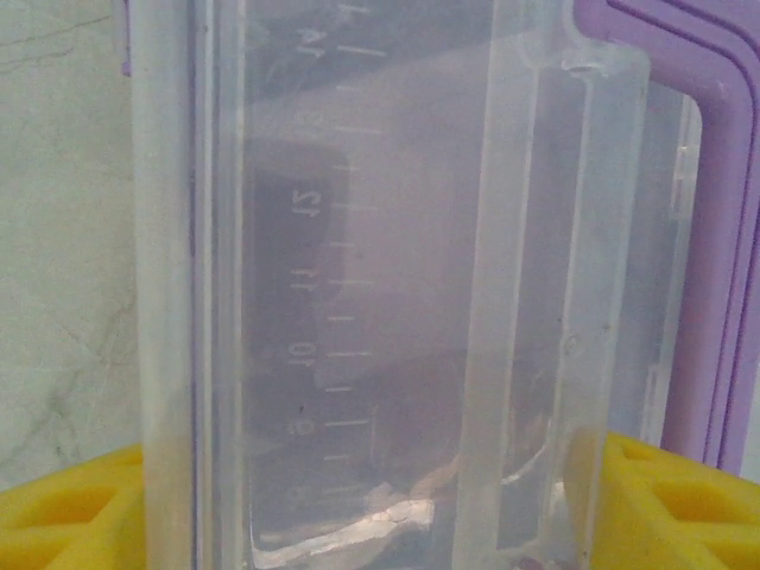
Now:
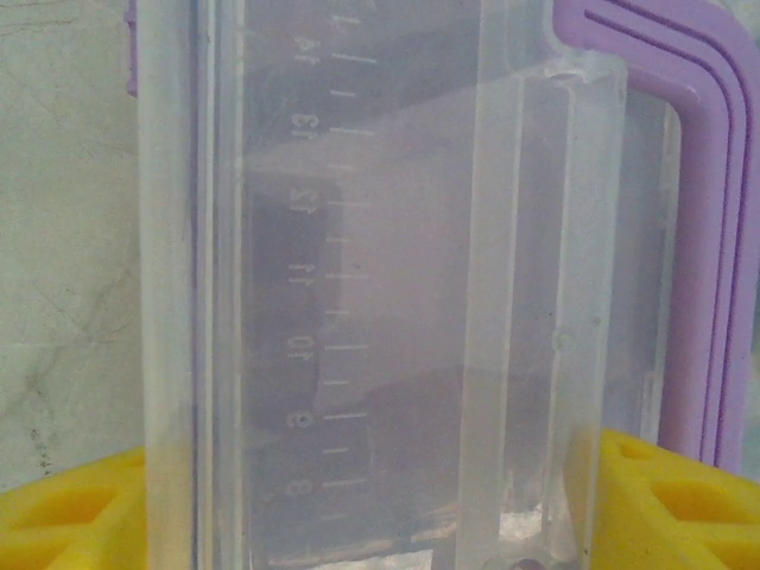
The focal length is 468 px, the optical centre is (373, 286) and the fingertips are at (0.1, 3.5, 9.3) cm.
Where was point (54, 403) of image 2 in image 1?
[74, 422]
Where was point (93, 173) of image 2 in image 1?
[97, 204]
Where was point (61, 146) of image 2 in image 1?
[65, 179]
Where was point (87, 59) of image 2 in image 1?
[84, 89]
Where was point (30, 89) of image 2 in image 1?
[31, 123]
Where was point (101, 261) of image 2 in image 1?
[110, 288]
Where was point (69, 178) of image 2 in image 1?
[75, 210]
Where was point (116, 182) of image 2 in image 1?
[120, 210]
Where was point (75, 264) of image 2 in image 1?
[86, 292]
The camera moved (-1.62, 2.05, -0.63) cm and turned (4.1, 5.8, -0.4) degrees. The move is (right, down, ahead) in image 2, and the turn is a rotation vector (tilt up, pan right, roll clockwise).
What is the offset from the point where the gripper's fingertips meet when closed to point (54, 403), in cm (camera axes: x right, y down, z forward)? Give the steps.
Match in image 1: (74, 422)
Lens distortion: small
Without the rotation = (74, 422) rotated by (-4.1, -5.8, 0.4) degrees = (-8, 469)
Disparity in y = 469 - 403 = 66 px
Pixels from centre = 469 - 286 = 183 px
Depth = (focal length × move down - pixels from centre × move ahead) / disparity = (468 × 2.05 - 183 × (-0.63)) / 66 = (959.4 - (-115.29)) / 66 = 1074.69 / 66 = 16.3 cm
Right of the camera ≈ -11.3 cm
Down from the camera ≈ 4.1 cm
From the fingertips = (right, down, depth) - fingertips = (-11.3, 4.1, 16.3) - (0.1, 3.5, 9.3) = (-11.4, 0.6, 7.0) cm
If I closed now, would that point be between the fingertips? no
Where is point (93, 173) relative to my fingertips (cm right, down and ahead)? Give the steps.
Match in image 1: (97, 204)
Lens distortion: small
Without the rotation = (97, 204) rotated by (-4.1, -5.8, 0.4) degrees = (33, 232)
Disparity in x = 33 - 93 = -60 px
Pixels from centre = 33 - 373 = -340 px
Depth = (focal length × move right - pixels from centre × move ahead) / disparity = (468 × (-1.62) - (-340) × (-0.63)) / (-60) = (-758.16 - 214.2) / (-60) = -972.36 / (-60) = 16.2 cm
Right of the camera = (x - centre x) × depth / focal length = (93 - 373) × 16.2 / 468 = -9.7 cm
Down from the camera = (y - centre y) × depth / focal length = (173 - 286) × 16.2 / 468 = -3.9 cm
From the fingertips = (right, down, depth) - fingertips = (-9.7, -3.9, 16.2) - (0.1, 3.5, 9.3) = (-9.8, -7.4, 6.9) cm
If I closed now, would that point be between the fingertips? no
